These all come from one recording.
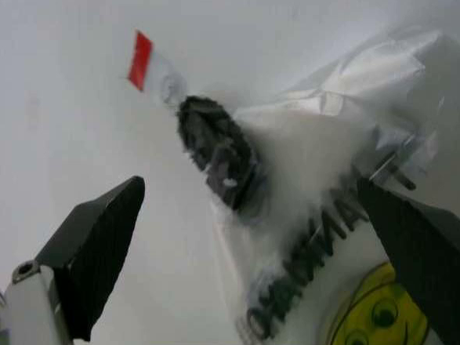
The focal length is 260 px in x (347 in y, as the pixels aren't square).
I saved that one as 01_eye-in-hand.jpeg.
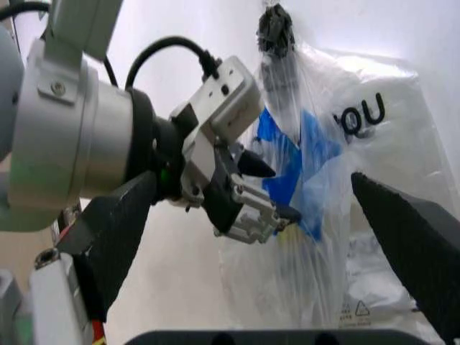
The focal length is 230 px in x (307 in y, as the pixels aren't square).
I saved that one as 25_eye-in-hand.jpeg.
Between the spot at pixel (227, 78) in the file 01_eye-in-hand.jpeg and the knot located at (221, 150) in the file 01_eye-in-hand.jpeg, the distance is 6 centimetres.
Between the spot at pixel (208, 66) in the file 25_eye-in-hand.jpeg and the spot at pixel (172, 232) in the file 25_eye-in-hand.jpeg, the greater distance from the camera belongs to the spot at pixel (172, 232) in the file 25_eye-in-hand.jpeg.
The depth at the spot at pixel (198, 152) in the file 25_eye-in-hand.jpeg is 17 centimetres.
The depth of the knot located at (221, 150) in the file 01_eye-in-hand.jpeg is 26 centimetres.
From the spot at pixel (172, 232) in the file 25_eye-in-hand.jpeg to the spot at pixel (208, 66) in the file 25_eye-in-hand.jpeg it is 45 centimetres.
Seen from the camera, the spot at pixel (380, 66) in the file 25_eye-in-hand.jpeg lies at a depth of 31 centimetres.
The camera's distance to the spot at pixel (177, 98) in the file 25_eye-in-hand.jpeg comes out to 53 centimetres.
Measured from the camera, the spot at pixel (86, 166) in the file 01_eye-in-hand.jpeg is 40 centimetres away.
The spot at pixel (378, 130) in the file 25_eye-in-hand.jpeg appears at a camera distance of 31 centimetres.
